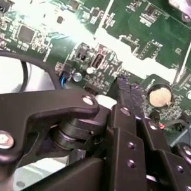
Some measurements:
* **spatial distance the point at 78,14 to the coin battery @ 158,96:** 9.4 centimeters
* **measured depth of the coin battery @ 158,96:** 21.8 centimeters
* **estimated depth of the point at 129,9:** 18.9 centimeters
* **the point at 186,153 distance to camera:** 11.2 centimeters
* **the point at 94,52 observed depth:** 20.7 centimeters
* **the point at 86,44 ↔ the point at 188,94 distance:** 9.9 centimeters
* **the point at 78,14 depth (from camera):** 19.3 centimeters
* **range to the point at 38,28:** 20.1 centimeters
